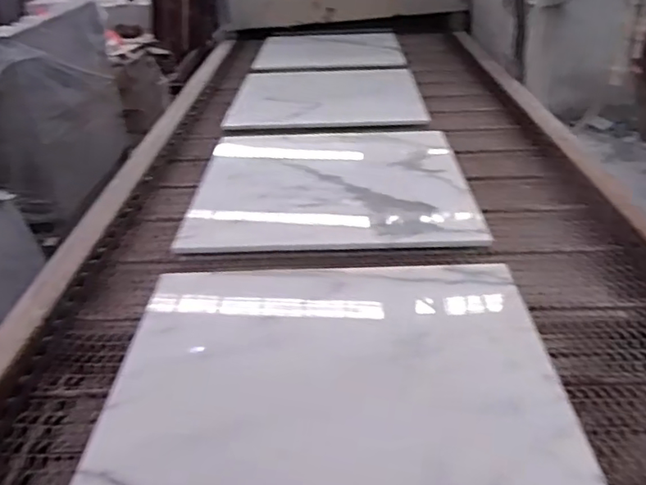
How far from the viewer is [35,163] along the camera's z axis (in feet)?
6.398

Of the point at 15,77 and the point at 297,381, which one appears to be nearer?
the point at 297,381

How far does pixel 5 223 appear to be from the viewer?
5.151 ft

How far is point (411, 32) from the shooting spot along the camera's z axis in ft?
7.169

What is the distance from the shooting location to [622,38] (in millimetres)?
2301

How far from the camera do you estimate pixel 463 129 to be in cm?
124.8

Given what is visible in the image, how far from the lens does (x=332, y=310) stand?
0.705 m

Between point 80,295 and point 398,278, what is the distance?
410mm

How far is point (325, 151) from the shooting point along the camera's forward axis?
1.106 meters

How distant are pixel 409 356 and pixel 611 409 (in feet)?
0.659

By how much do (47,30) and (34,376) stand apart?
5.159 ft

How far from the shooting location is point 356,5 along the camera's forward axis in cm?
202.4

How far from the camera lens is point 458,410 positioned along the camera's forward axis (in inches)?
22.05

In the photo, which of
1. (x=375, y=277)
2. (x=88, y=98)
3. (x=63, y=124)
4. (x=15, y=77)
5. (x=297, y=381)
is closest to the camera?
(x=297, y=381)

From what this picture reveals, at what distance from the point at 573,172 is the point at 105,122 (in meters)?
1.773

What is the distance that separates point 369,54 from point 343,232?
1.057 m

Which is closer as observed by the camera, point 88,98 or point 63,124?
point 63,124

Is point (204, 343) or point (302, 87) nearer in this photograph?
point (204, 343)

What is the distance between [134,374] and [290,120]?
2.729ft

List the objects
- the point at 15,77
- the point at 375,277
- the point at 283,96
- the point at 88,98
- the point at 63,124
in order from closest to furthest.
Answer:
the point at 375,277 → the point at 283,96 → the point at 15,77 → the point at 63,124 → the point at 88,98

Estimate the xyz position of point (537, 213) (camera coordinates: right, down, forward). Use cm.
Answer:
(32.7, -4.4, 89.6)

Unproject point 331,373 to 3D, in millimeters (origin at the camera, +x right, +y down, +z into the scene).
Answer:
(9, 138, 615)

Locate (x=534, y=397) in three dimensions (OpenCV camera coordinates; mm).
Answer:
(206, 151, 571)
